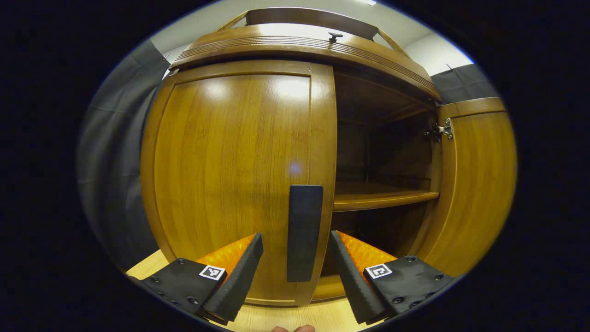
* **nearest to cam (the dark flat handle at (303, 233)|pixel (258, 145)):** the dark flat handle at (303, 233)
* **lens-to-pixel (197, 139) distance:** 165mm
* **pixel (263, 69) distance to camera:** 166mm
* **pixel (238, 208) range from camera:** 173mm
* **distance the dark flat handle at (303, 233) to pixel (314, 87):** 205mm
